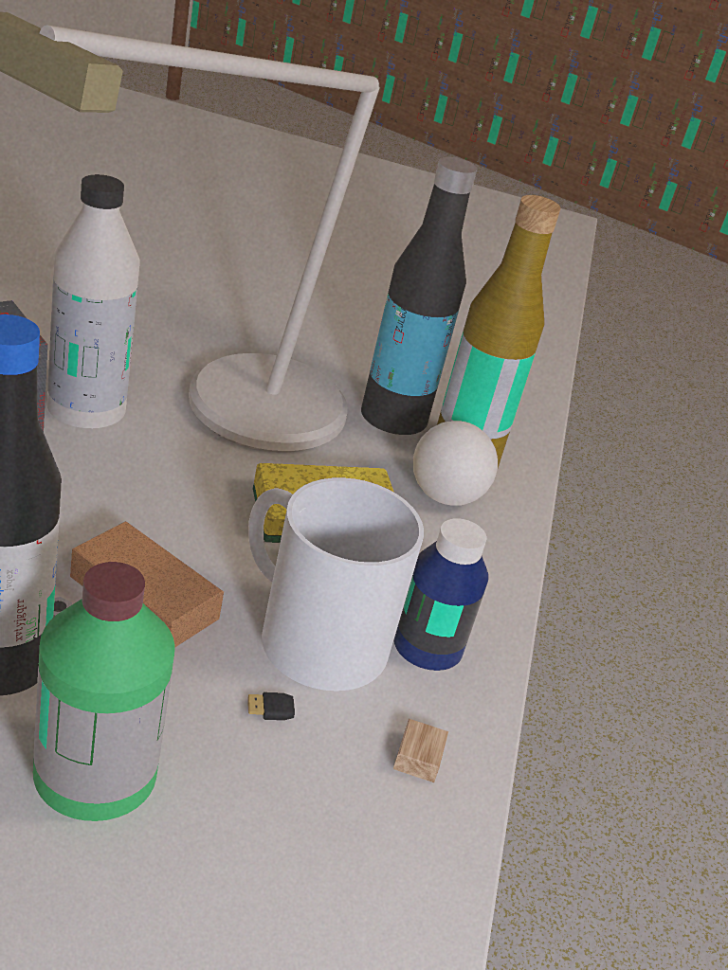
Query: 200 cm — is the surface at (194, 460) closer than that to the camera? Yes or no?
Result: Yes
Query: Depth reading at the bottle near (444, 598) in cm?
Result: 75.3
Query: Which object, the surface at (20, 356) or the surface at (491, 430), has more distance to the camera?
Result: surface at (491, 430)
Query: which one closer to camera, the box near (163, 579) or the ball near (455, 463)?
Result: box
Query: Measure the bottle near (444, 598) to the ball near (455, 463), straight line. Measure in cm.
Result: 17.4
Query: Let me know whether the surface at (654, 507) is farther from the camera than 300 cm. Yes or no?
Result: No
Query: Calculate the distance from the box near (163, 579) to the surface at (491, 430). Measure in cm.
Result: 31.6
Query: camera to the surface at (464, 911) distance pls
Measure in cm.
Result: 64.3
